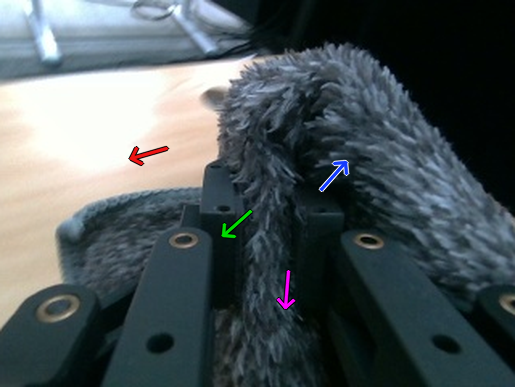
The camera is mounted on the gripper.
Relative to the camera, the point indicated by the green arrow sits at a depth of 3.4 inches.
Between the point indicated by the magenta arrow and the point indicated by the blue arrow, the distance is 1.6 inches.
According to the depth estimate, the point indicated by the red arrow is 13.6 inches from the camera.
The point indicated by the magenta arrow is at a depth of 3.3 inches.
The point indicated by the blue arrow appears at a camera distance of 3.6 inches.
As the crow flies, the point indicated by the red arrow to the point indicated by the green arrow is 11.4 inches.
